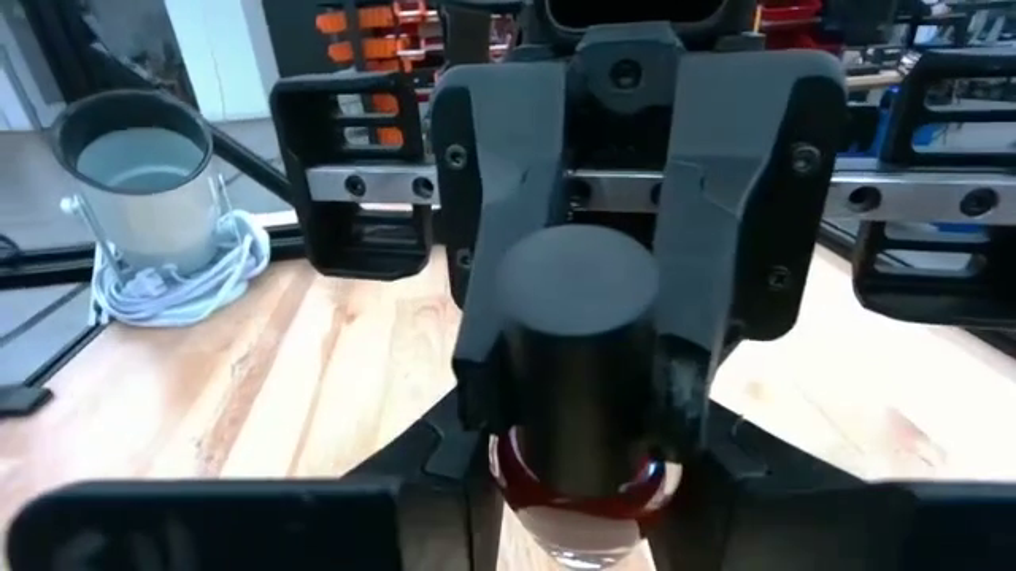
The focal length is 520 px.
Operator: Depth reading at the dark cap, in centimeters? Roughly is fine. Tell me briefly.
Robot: From where the picture was taken, the dark cap is about 6 centimetres away.
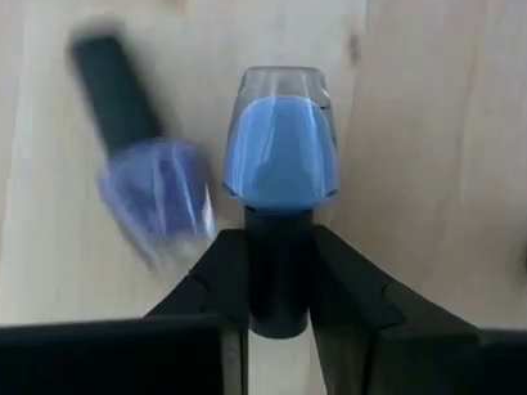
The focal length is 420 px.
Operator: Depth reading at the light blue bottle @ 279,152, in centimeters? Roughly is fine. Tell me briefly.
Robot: From where the picture was taken, the light blue bottle @ 279,152 is about 8 centimetres away.
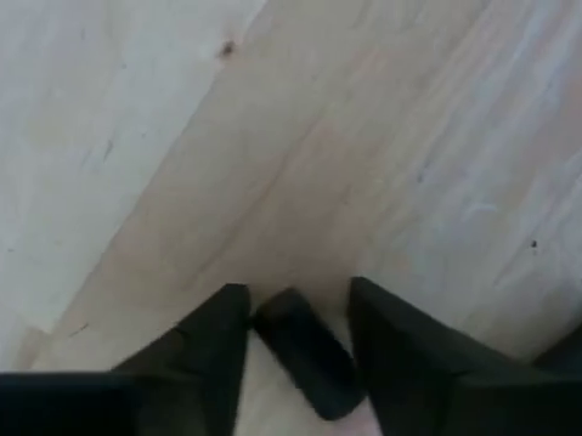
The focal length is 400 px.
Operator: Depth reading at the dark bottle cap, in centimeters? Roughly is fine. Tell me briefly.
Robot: From where the picture was taken, the dark bottle cap is about 9 centimetres away.
